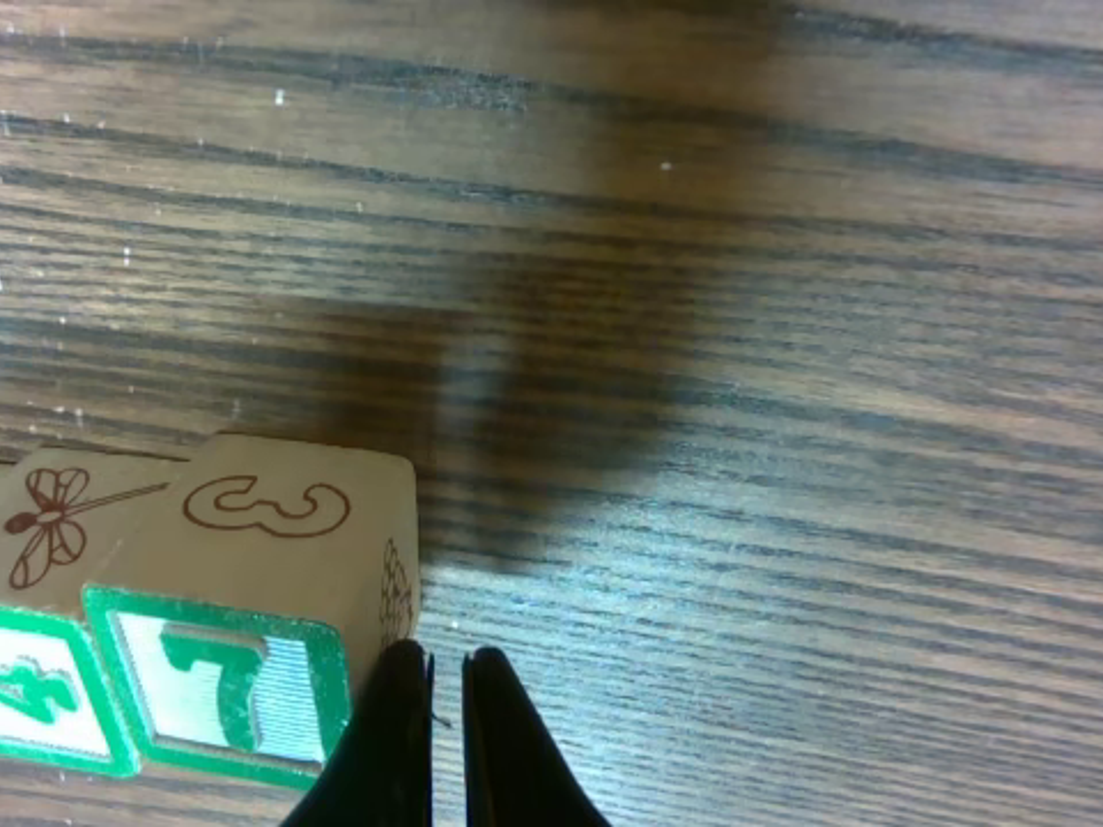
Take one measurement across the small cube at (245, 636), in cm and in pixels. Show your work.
True span ≈ 4.2 cm
Opposite edges: (227, 772), (273, 440)
Span in pixels = √((273 − 227)² + (772 − 440)²) = 335 px
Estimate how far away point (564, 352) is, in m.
0.088
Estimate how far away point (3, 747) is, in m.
0.098
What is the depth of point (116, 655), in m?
0.084
